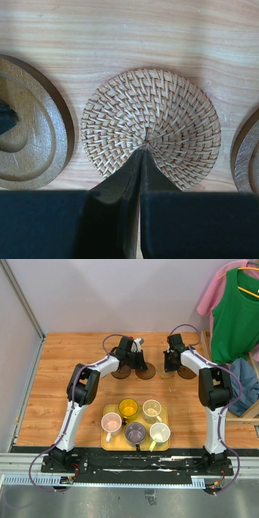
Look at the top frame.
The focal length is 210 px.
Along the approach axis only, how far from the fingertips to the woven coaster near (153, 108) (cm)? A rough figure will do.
Close to 2 cm.
